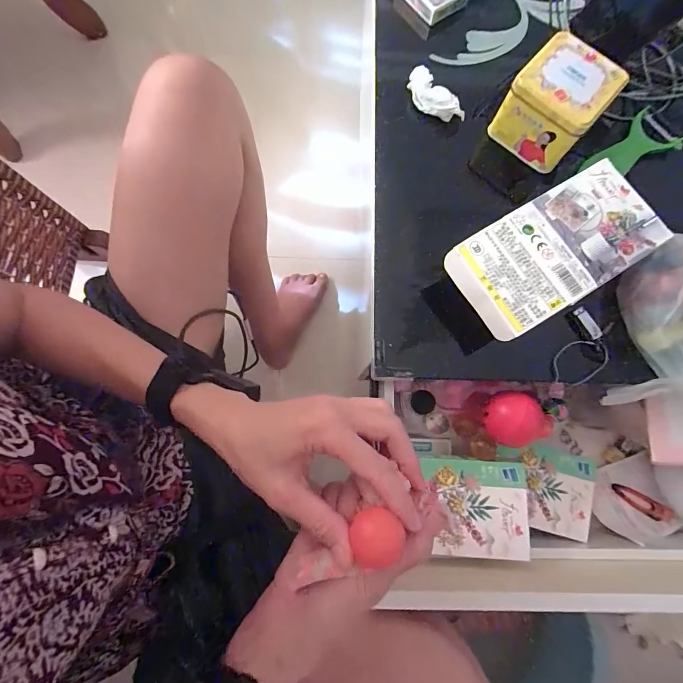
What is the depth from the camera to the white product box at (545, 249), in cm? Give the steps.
Opposite edges: (468, 302), (642, 198)
Actual size across the line of sight ~ 19.2 cm
Size in pixels = sqrt((642 - 468)**2 + (302 - 198)**2) = 203 px
Focal length ~ 360 px
Distance = focal length * actual size / size in pixels = 360 * 19.2 / 203 = 34.0 cm
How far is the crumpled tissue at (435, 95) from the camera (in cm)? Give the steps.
Opposite edges: (411, 71), (462, 120)
Actual size across the line of sight ~ 8.3 cm
Size in pixels = sqrt((462 - 411)**2 + (120 - 71)**2) = 71 px
Distance = focal length * actual size / size in pixels = 360 * 8.3 / 71 = 42.1 cm
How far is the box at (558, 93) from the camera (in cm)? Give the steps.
Opposite edges: (596, 49), (509, 152)
Actual size across the line of sight ~ 14.5 cm
Size in pixels = sqrt((596 - 509)**2 + (152 - 49)**2) = 135 px
Distance = focal length * actual size / size in pixels = 360 * 14.5 / 135 = 38.7 cm
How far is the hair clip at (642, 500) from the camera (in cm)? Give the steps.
Opposite edges: (610, 486), (672, 518)
Actual size across the line of sight ~ 9.2 cm
Size in pixels = sqrt((672 - 610)**2 + (518 - 486)**2) = 70 px
Distance = focal length * actual size / size in pixels = 360 * 9.2 / 70 = 47.3 cm
